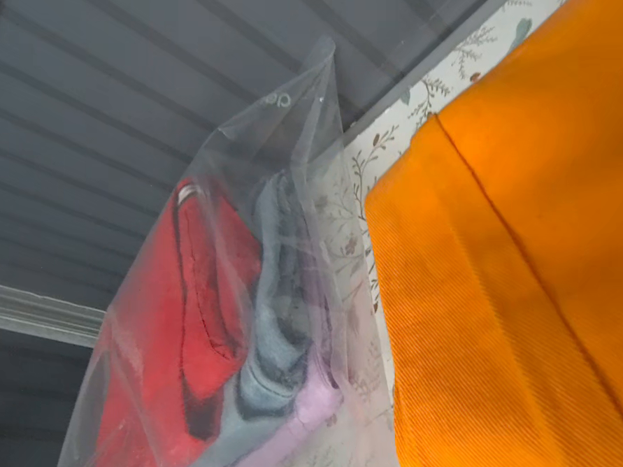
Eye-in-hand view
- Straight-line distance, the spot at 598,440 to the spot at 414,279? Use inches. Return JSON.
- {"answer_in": 4.3}
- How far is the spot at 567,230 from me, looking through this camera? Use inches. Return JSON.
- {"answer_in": 6.6}
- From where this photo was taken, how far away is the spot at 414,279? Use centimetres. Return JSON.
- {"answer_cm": 22.3}
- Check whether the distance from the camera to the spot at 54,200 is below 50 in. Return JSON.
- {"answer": true}
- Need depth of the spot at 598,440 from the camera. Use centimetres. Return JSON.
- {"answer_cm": 13.0}
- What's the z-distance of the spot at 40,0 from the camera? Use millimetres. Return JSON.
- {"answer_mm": 428}
